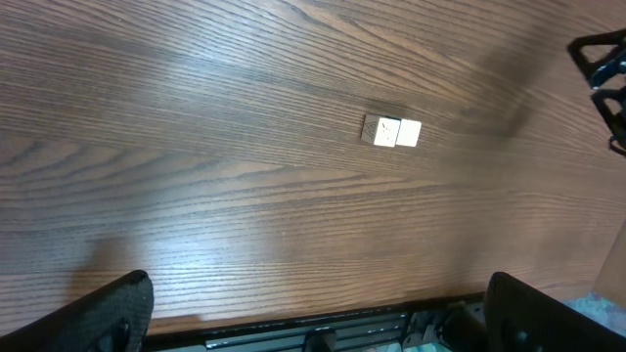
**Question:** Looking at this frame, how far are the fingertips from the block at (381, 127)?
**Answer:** 28.0 centimetres.

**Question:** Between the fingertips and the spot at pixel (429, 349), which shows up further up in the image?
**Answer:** The fingertips.

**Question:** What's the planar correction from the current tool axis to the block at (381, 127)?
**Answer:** 7.5 centimetres right, then 3.3 centimetres down.

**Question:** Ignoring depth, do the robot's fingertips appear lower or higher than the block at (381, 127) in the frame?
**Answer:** Lower.

